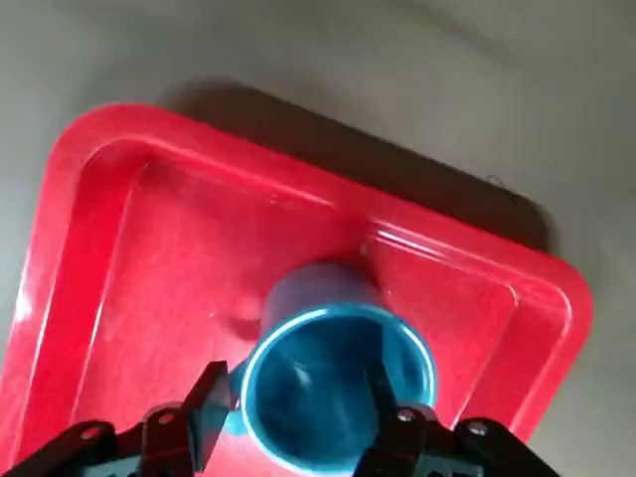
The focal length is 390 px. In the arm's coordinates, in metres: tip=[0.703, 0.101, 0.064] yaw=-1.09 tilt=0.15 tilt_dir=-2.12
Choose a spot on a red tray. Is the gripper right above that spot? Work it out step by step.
Red tray: at (171, 221)
Where the gripper would land: (296, 325)
Error right in the picture ≈ -0.061 m
Error up in the picture ≈ 0.054 m
Picture right, in the arm's axes = (cos(yaw), sin(yaw)) = (cos(-1.09), sin(-1.09)) = (0.462, -0.887)
Picture up, in the arm's axes = (-sin(yaw), cos(yaw)) = (0.887, 0.462)
Move = error right × picture right + error up × picture up = -0.061 × (0.462, -0.887) + 0.054 × (0.887, 0.462) = (0.020, 0.079) m
Target = tip + move = (0.703, 0.101) + (0.020, 0.079) = (0.723, 0.180) m
Length of the move = √(0.020² + 0.079²) = 0.081 m
Lined up (within 0.02 m)? 0.081 ≥ 0.02, so no
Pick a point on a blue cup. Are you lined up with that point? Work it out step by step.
Blue cup: at (308, 409)
Where the gripper would land: (296, 325)
Error right in the picture ≈ 0.004 m
Error up in the picture ≈ -0.027 m
Picture right, in the arm's axes = (cos(yaw), sin(yaw)) = (cos(-1.09), sin(-1.09)) = (0.462, -0.887)
Picture up, in the arm's axes = (-sin(yaw), cos(yaw)) = (0.887, 0.462)
Move = error right × picture right + error up × picture up = 0.004 × (0.462, -0.887) + (-0.027) × (0.887, 0.462) = (-0.022, -0.016) m
Target = tip + move = (0.703, 0.101) + (-0.022, -0.016) = (0.681, 0.085) m
Length of the move = √((-0.022)² + (-0.016)²) = 0.027 m
Lined up (within 0.02 m)? 0.027 ≥ 0.02, so no
